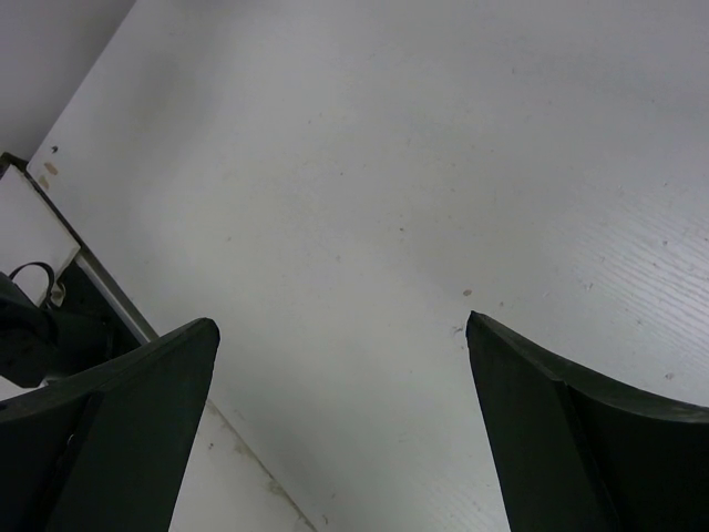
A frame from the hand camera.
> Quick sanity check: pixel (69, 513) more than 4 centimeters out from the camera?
yes
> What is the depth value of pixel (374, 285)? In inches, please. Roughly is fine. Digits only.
13
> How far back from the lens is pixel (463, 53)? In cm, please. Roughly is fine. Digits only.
35
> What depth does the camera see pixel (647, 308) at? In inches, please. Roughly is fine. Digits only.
11
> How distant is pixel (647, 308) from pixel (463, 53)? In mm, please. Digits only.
233
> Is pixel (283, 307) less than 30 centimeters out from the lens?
no
